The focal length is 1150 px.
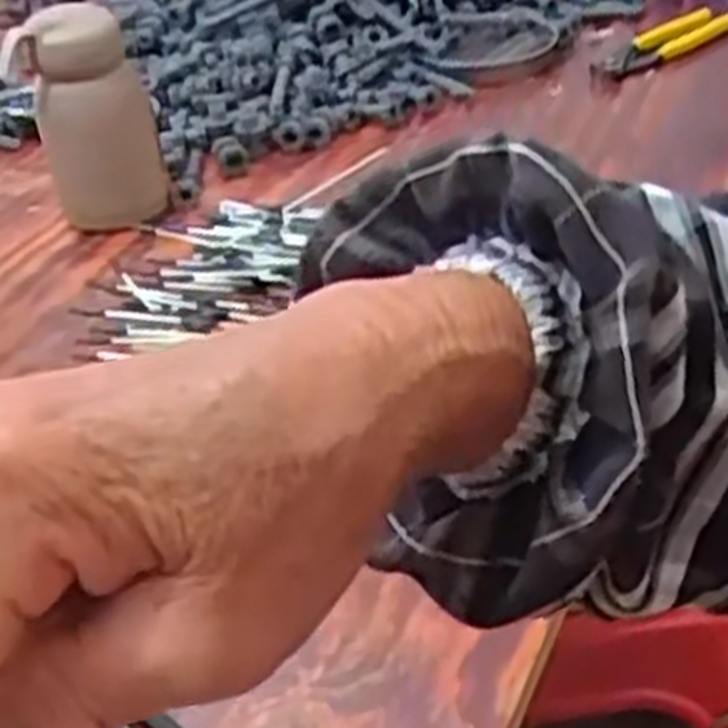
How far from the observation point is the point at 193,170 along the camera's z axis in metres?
0.879

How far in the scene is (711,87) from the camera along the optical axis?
932 millimetres

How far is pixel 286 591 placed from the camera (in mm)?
211

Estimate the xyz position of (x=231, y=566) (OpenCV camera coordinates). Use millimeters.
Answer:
(-23, 36, 202)

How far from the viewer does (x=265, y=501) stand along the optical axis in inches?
8.09

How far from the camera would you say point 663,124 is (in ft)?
2.883

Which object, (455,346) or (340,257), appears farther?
(340,257)

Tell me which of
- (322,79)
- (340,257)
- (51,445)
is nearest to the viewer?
(51,445)

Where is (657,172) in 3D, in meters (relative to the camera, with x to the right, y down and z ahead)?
(0.220, -0.143, 0.865)

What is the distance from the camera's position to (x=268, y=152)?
910 millimetres

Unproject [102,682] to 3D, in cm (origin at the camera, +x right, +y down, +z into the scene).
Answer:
(-4.7, 5.7, 20.8)

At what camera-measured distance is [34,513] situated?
0.191m

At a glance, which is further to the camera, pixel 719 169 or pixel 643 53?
pixel 643 53

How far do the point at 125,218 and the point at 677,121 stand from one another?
1.376ft

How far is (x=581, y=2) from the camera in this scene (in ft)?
3.452

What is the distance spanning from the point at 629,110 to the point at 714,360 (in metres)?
0.684

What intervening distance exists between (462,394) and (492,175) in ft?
0.190

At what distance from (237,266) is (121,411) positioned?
479 mm

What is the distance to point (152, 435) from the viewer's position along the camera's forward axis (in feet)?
0.664

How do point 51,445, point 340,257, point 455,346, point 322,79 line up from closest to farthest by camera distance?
point 51,445 → point 455,346 → point 340,257 → point 322,79

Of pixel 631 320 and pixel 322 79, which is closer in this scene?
pixel 631 320
